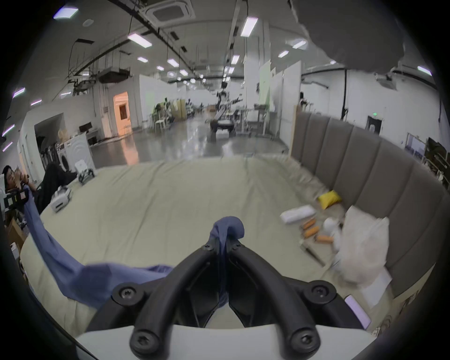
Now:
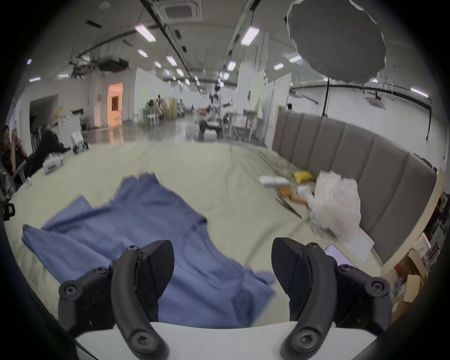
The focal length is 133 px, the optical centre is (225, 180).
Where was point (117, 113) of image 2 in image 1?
[126, 121]
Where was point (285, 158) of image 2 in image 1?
[307, 169]
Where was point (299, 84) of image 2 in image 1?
[306, 70]
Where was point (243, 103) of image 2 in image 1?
[253, 96]
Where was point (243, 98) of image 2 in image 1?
[252, 91]
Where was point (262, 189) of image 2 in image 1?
[283, 229]
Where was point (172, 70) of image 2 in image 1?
[176, 72]
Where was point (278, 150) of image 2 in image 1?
[299, 158]
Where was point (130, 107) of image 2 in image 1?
[138, 114]
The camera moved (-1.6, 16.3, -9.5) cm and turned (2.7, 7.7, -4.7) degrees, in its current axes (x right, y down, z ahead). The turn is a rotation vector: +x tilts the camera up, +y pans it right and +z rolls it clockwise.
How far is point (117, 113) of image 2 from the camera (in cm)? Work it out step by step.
Match in image 1: (126, 121)
Lens distortion: too large to triangulate
Depth by eye ≈ 474.2 cm
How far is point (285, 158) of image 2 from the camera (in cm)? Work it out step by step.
Match in image 1: (307, 169)
Lens distortion: too large to triangulate
Depth by eye ≈ 88.3 cm
